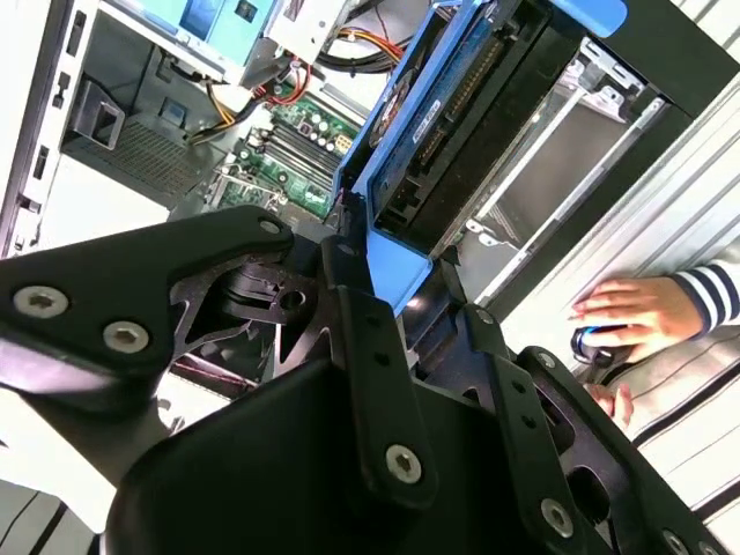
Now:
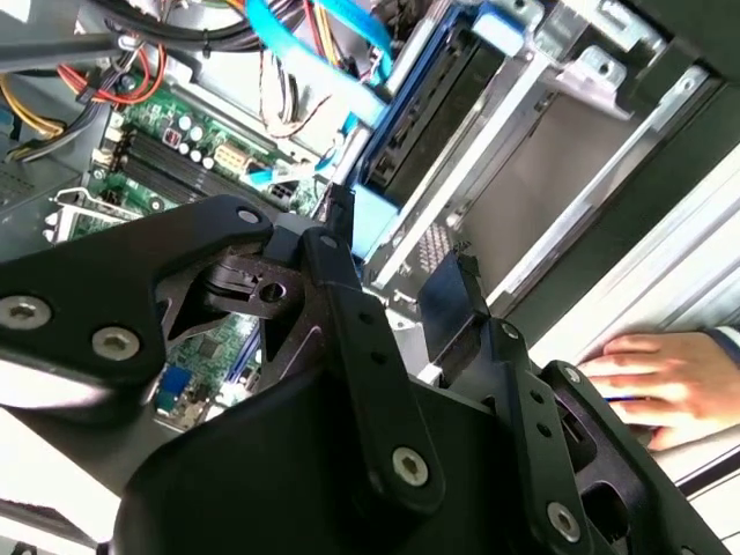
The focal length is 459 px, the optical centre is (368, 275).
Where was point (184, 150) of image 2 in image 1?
[313, 137]
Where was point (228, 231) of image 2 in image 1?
on the gripper
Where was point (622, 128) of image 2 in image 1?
[621, 127]
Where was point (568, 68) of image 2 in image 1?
[593, 95]
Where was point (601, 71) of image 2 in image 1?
[612, 97]
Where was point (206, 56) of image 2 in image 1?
[352, 76]
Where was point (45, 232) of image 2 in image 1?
[206, 197]
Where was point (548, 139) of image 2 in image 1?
[568, 134]
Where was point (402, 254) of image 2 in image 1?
[494, 199]
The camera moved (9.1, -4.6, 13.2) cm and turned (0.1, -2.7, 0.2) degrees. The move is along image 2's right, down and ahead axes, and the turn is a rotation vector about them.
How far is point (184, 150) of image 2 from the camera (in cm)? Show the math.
Same point in image 1: (313, 137)
Lens distortion: small
Corrected for the turn = (313, 137) rotated by (-0.1, 2.7, -0.2) degrees = (334, 139)
Parallax in x = 334 - 184 = 150 px
Pixels from centre = 334 - 368 = -34 px
Depth = (focal length * move right - pixels from centre * move ahead) / parallax = (459 * 9.1 - (-34) * 13.2) / 150 = (4176.9 - (-448.8)) / 150 = 4625.7 / 150 = 30.8 cm
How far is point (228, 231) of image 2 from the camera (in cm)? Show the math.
Same point in image 1: it moves with the camera, so can't triangulate
Depth by eye ≈ 9.7 cm
